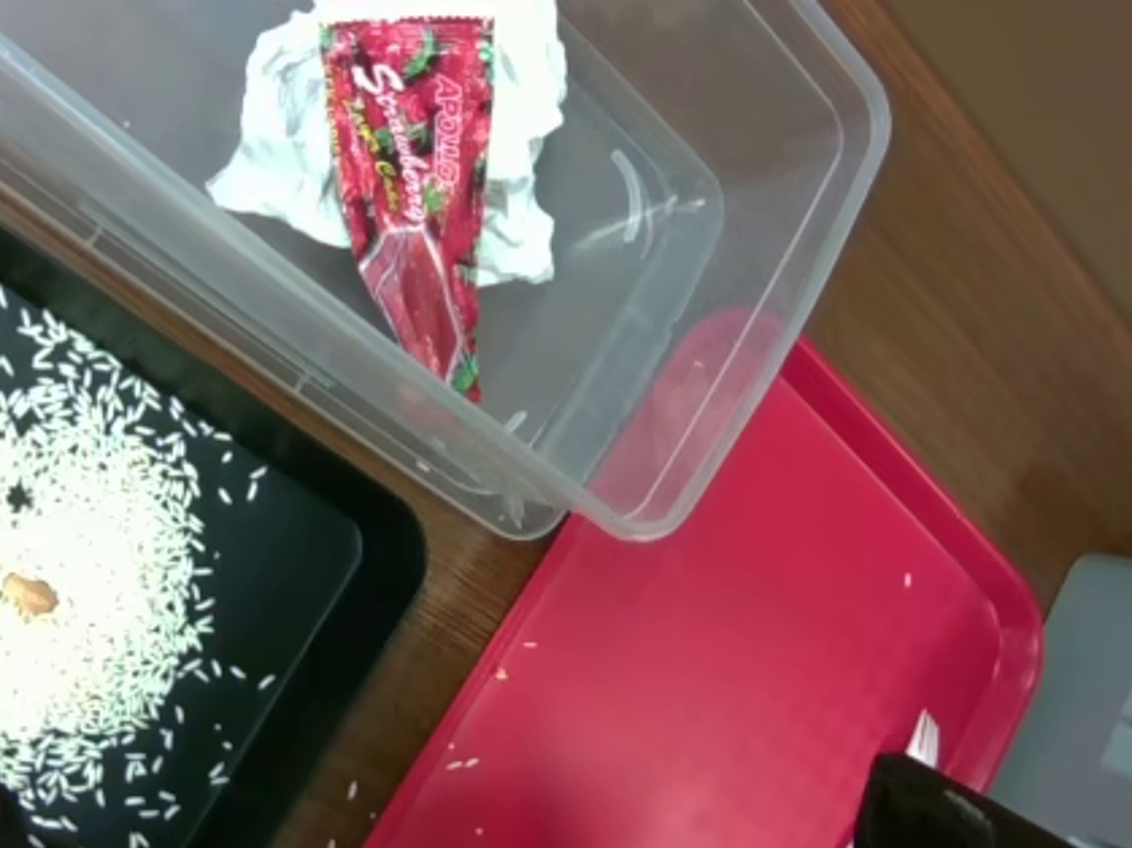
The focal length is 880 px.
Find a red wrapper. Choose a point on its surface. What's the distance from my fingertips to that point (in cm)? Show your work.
Where the fingertips would meet: pixel (429, 798), depth ≈ 9.5 cm
Red wrapper: pixel (403, 66), depth ≈ 28.6 cm
Forward = object depth - fingertip depth = 28.6 - 9.5 = 19.1 cm
Right of the fingertips ≈ -1.0 cm
Down from the fingertips ≈ -17.2 cm
Straight-line distance = √(forward² + right² + down²) = √(19.1² + (-1.0)² + (-17.2)²) = 25.7 cm
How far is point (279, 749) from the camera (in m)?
0.309
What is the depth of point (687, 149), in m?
0.373
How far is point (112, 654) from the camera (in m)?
0.297
